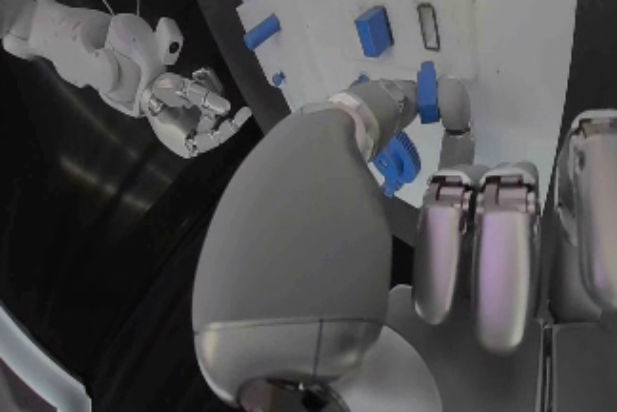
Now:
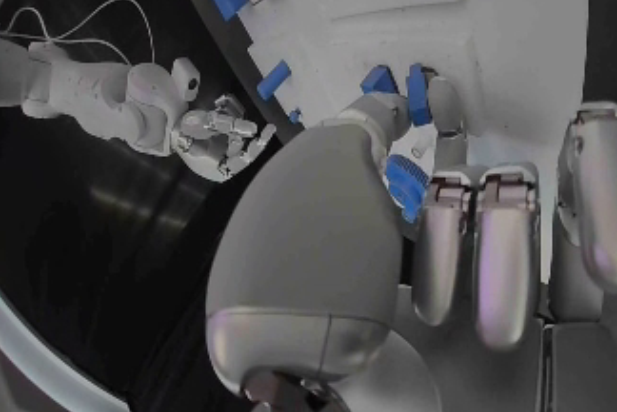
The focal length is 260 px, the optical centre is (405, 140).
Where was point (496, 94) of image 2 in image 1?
[490, 34]
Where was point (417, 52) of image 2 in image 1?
out of view
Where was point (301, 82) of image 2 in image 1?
[289, 41]
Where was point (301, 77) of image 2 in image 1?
[290, 34]
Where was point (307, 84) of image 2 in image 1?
[295, 44]
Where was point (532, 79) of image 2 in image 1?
[527, 15]
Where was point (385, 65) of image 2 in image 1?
[381, 5]
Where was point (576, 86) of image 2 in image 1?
[569, 21]
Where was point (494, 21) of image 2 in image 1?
out of view
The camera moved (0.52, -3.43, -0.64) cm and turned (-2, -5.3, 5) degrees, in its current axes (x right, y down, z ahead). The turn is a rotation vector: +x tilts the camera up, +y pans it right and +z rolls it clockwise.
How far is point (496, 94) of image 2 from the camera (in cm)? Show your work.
Match in image 1: (490, 34)
Lens distortion: too large to triangulate
Depth: about 12.9 cm
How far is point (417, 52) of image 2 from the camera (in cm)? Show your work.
Match in image 1: out of view, so can't triangulate
Depth: about 13.4 cm
